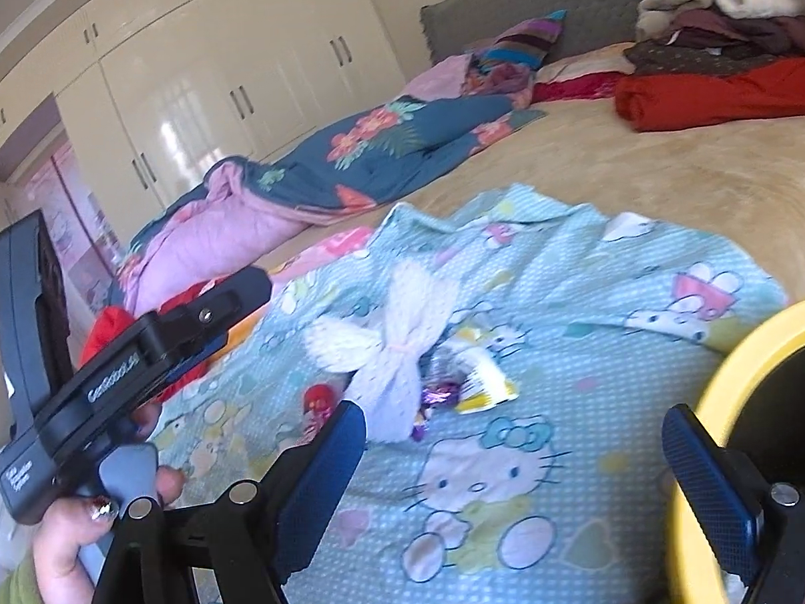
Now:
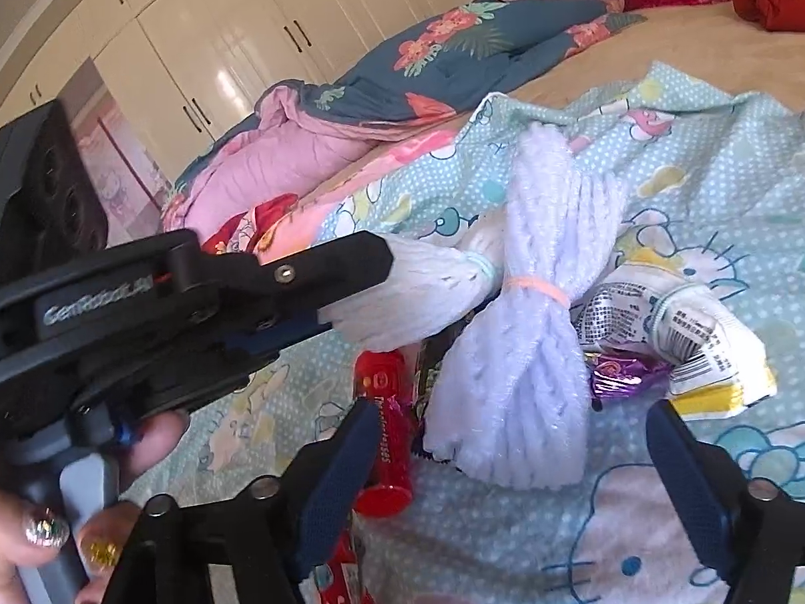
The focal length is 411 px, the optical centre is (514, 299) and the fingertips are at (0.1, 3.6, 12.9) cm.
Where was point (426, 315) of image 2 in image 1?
[340, 365]
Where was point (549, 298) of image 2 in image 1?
[402, 354]
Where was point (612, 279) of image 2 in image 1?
[442, 344]
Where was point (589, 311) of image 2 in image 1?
[430, 361]
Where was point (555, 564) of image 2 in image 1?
[408, 487]
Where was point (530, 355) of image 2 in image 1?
[389, 385]
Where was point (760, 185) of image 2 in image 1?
[554, 282]
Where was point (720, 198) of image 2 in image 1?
[526, 292]
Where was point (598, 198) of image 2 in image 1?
[439, 298]
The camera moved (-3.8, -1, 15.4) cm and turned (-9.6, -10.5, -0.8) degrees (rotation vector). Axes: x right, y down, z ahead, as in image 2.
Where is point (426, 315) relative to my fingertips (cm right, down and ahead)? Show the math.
Same point in image 1: (340, 365)
Lens distortion: too large to triangulate
Depth ~ 12.9 cm
Right of the camera = (x - centre x) * depth / focal length = (426 - 514) * 12.9 / 411 = -2.8 cm
Down from the camera = (y - centre y) * depth / focal length = (315 - 299) * 12.9 / 411 = 0.5 cm
Offset = (right, down, depth) - fingertips = (-2.8, 0.5, 12.9) - (0.1, 3.6, 12.9) = (-2.9, -3.1, 0.0) cm
Between the fingers? no
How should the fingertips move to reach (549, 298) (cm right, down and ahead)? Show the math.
Same point in image 1: (402, 354)
Lens distortion: too large to triangulate
Depth ~ 14.2 cm
Right of the camera = (x - centre x) * depth / focal length = (549 - 514) * 14.2 / 411 = 1.2 cm
Down from the camera = (y - centre y) * depth / focal length = (298 - 299) * 14.2 / 411 = 0.0 cm
Offset = (right, down, depth) - fingertips = (1.2, 0.0, 14.2) - (0.1, 3.6, 12.9) = (1.1, -3.6, 1.3) cm
Between the fingers? no
